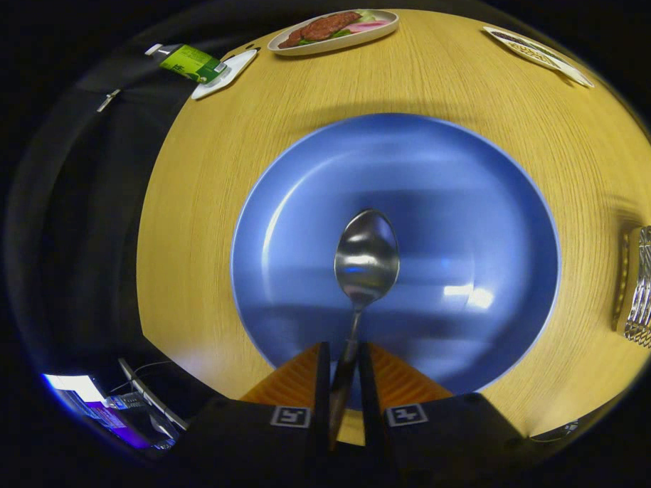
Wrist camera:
Distance of pixel (352, 292) relative to pixel (247, 279) in cm? Answer in a sentence.

A straight line from pixel (247, 279) to pixel (352, 292) would be 7.9 cm long.

Could you estimate how far pixel (267, 155) is from the camera in cm? Answer in a sentence.

The estimated depth of pixel (267, 155) from the camera is 20.7 cm.

What is the distance between the camera and pixel (352, 292) in cm? Answer in a sentence.

The camera is separated from pixel (352, 292) by 13.6 cm.

What distance separates pixel (429, 284) from the camera in cm? Answer in a sentence.

Looking through the camera, pixel (429, 284) is about 12.9 cm away.

distance from camera to pixel (247, 279) in cm? Answer in a sentence.

From where the picture was taken, pixel (247, 279) is about 16.5 cm away.

